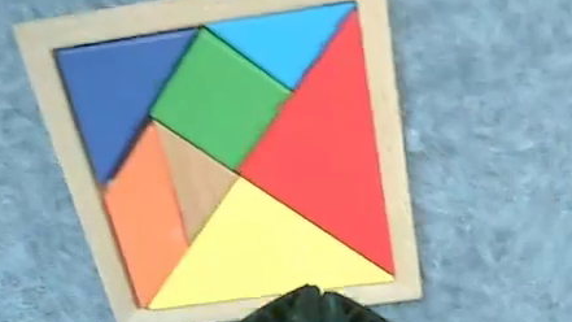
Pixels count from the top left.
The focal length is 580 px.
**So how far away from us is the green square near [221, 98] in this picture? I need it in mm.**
193 mm

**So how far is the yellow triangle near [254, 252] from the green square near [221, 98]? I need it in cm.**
5.8 cm

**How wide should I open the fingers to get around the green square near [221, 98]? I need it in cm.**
3.4 cm

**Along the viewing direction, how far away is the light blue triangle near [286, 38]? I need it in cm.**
18.6 cm

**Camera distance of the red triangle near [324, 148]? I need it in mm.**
199 mm

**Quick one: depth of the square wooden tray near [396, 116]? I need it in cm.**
19.5 cm

